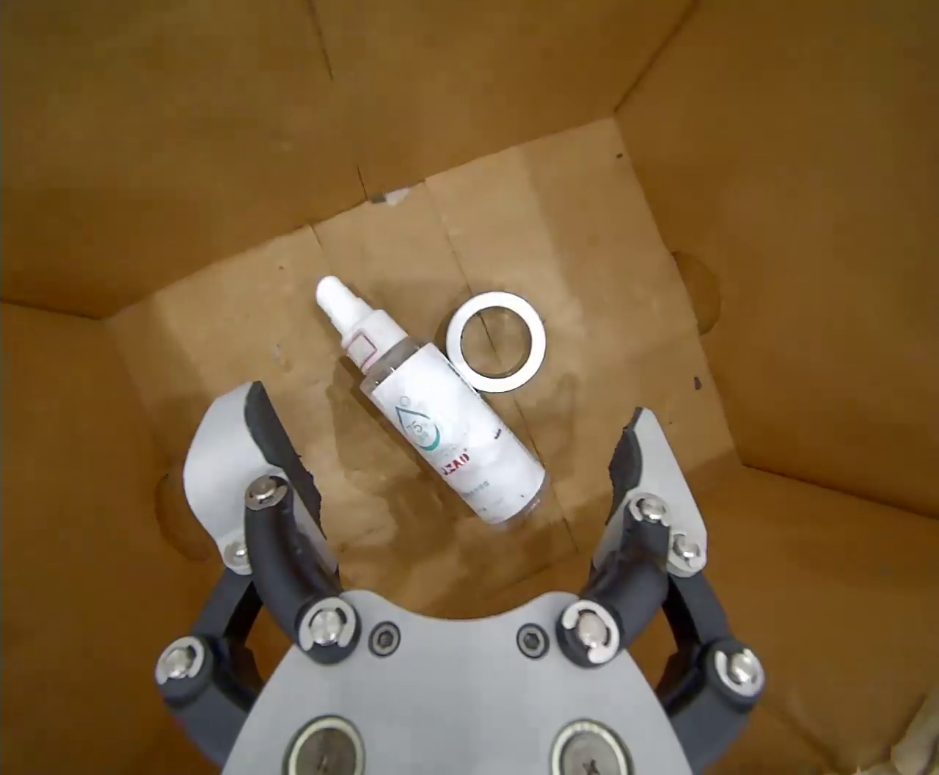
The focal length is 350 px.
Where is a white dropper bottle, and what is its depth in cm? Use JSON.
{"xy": [441, 417], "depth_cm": 14.9}
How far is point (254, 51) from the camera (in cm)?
9.2
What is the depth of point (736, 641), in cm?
6.6
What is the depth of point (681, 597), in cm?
7.5
